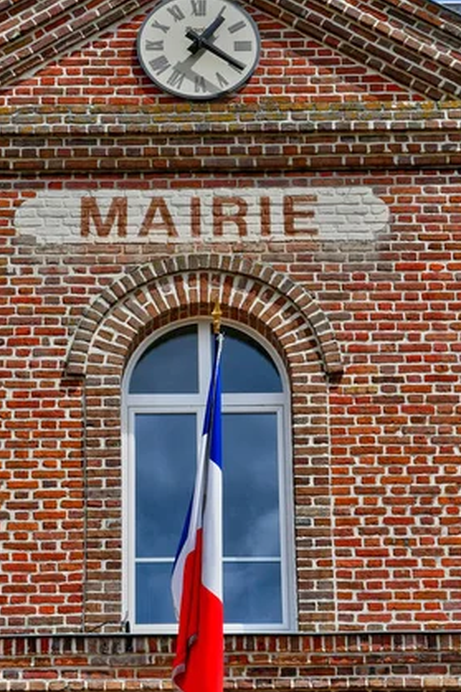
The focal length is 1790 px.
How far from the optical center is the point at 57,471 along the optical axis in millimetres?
12241

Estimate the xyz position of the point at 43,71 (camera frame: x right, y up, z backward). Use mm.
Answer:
(-1405, 2064, -13434)

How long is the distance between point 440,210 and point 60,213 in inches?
109

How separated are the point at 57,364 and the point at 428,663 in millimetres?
3263

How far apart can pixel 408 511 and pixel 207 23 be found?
4047 millimetres

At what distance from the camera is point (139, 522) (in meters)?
12.4

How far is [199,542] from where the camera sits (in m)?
11.4

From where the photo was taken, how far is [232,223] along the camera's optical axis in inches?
511

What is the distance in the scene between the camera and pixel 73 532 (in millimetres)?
12087

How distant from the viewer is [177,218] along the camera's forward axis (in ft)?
42.6

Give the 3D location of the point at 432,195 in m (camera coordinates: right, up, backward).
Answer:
(1.48, 1.10, -13.14)

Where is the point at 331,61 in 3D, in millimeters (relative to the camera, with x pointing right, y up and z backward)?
(764, 2153, -13563)

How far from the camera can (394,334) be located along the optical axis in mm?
12723

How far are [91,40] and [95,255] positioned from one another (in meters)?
1.81

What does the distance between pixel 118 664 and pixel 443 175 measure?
4.32m

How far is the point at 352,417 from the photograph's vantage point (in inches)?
492

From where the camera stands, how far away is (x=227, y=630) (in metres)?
12.1

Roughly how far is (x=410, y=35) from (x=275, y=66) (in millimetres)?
1056
